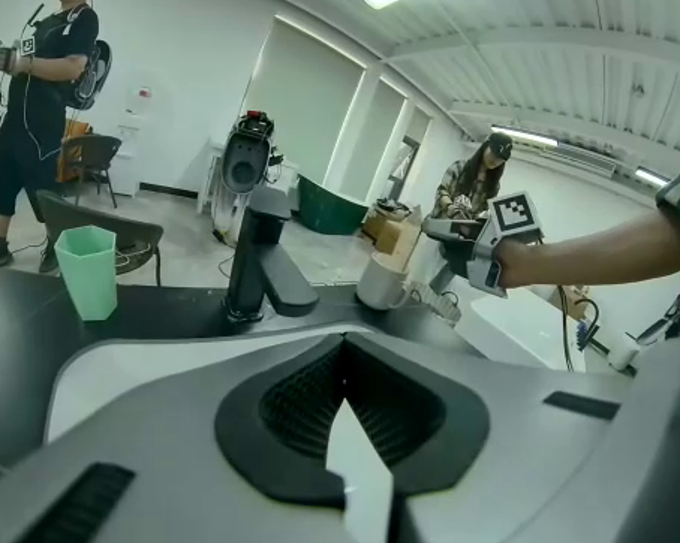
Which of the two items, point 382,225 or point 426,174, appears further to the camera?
point 426,174

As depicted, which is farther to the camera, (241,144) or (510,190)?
(510,190)

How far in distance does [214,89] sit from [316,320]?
2.915 m

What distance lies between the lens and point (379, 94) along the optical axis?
288.2 cm

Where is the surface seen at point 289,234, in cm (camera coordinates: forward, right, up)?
(261.3, -59.7, 43.5)

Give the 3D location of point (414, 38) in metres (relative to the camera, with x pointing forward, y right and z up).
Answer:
(1.820, 0.977, 2.866)

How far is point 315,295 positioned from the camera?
0.718 feet

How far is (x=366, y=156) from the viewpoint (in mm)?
3438

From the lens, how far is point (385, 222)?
10.966 feet

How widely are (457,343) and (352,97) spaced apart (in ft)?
11.773

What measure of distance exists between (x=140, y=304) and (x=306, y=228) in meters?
2.848

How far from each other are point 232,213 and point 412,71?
338.7 centimetres

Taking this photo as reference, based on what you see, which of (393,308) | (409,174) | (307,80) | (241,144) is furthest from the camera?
(409,174)

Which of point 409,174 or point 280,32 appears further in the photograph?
point 409,174

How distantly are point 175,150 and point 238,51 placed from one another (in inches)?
54.89

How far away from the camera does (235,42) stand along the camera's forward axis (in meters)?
1.594

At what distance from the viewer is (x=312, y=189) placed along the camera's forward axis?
2.685 metres

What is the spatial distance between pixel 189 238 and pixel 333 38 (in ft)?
10.222

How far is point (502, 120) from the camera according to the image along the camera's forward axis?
2928 millimetres

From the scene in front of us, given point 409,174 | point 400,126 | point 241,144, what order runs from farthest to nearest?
point 409,174, point 400,126, point 241,144

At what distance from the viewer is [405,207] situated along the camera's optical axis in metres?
3.612

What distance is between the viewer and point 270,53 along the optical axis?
74.09 inches

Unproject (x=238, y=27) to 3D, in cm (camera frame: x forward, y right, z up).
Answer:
(148.8, -117.5, 268.8)
